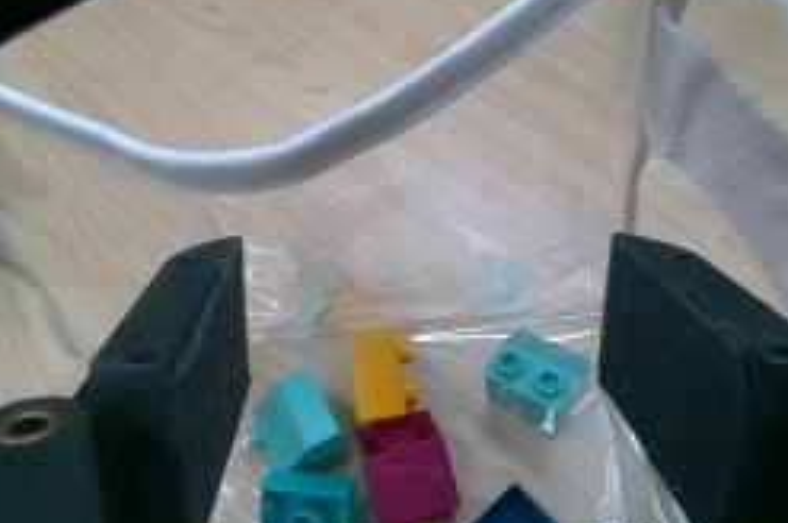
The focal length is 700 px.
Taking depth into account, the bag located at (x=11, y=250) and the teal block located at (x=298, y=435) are 208 mm apart.
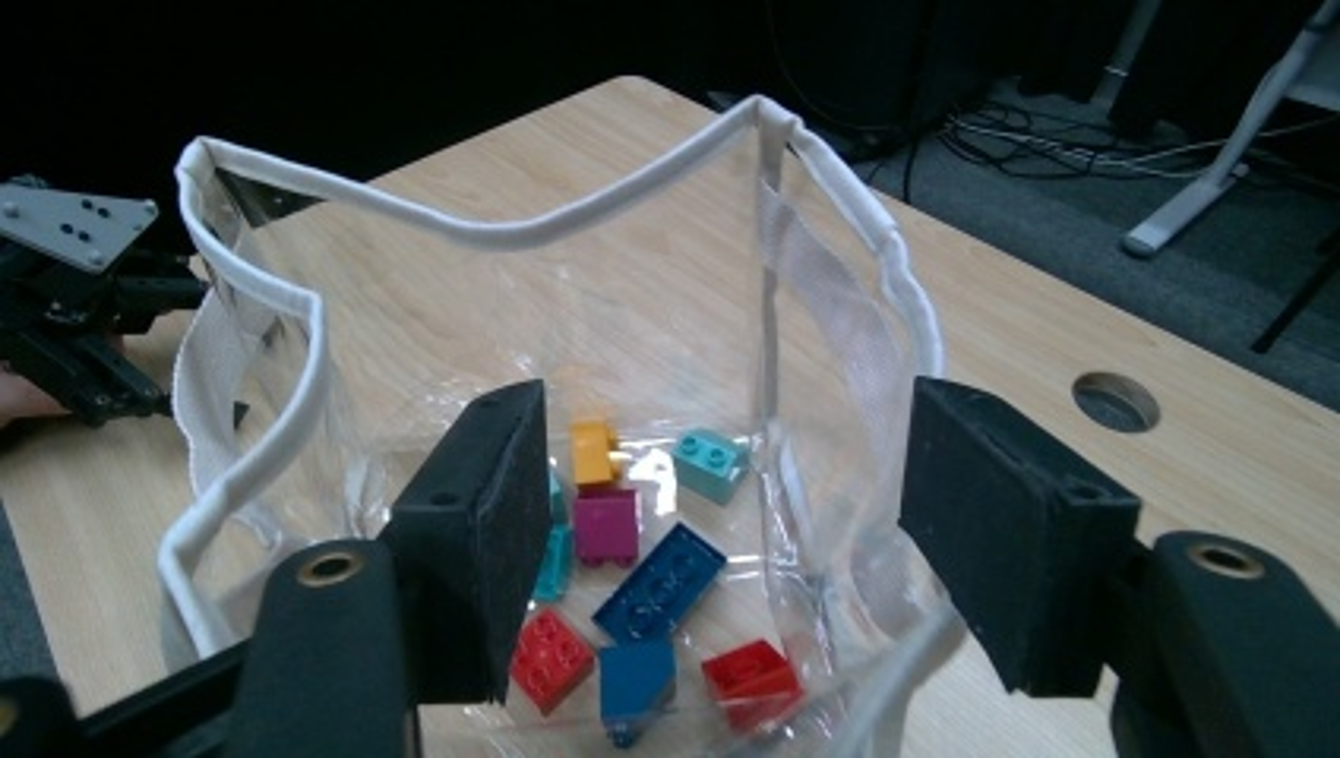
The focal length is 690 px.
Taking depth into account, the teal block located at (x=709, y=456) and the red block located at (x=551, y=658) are 122 mm apart.
